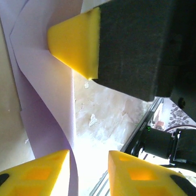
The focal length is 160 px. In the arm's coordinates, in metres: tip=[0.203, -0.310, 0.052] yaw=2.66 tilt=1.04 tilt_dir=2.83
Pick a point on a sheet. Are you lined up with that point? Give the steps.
Sheet: at (41, 94)
Where the gripper would land if lowered straight down: (43, 139)
Error right in the image ~ 0.000 m
Error up in the image ~ 0.034 m
Image right, in the arm's axes = (cos(yaw), sin(yaw)) = (cos(2.66), sin(2.66)) = (-0.886, 0.463)
Image up, in the arm's axes = (-sin(yaw), cos(yaw)) = (-0.463, -0.886)
Move = error right * image right + error up * image up = 0.000 * (-0.886, 0.463) + 0.034 * (-0.463, -0.886) = (-0.016, -0.030) m
Target = tip + move = (0.203, -0.310) + (-0.016, -0.030) = (0.187, -0.340) m
Length of the move = sqrt((-0.016)**2 + (-0.030)**2) = 0.034 m
Lined up (within 0.02 m)? 0.034 >= 0.02, so no
